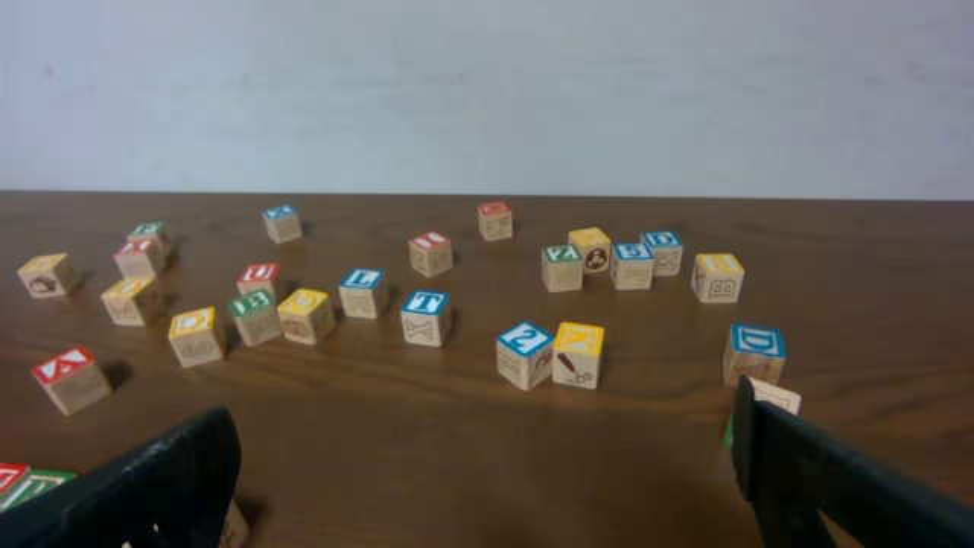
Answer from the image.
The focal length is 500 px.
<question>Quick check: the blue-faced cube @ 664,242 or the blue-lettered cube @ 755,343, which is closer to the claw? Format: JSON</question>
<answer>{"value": "blue-lettered cube"}</answer>
